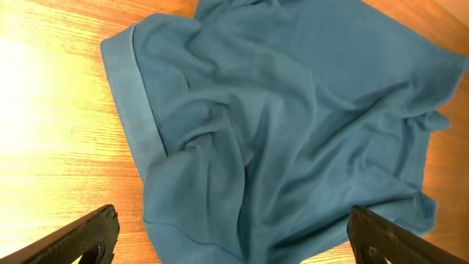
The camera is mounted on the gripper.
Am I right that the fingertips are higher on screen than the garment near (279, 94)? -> no
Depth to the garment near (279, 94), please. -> 30.5 centimeters
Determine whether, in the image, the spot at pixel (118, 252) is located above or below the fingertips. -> below
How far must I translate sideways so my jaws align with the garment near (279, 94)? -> 5.8 centimeters right
